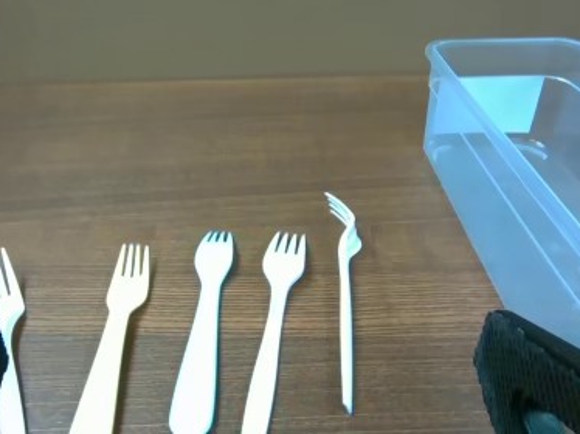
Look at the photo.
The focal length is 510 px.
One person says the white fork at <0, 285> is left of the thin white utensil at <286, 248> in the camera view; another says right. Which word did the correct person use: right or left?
Left
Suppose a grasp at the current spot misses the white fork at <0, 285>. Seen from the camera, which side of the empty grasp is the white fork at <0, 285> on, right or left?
Left
